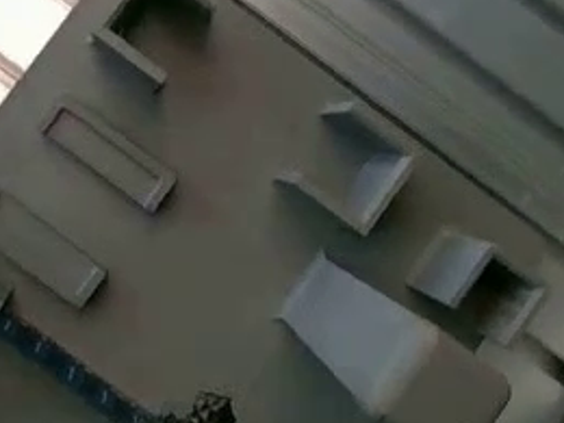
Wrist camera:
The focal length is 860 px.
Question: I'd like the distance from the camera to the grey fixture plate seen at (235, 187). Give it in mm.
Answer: approx. 357 mm

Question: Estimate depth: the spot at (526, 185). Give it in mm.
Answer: approx. 388 mm

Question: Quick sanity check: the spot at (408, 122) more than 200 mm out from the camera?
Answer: yes

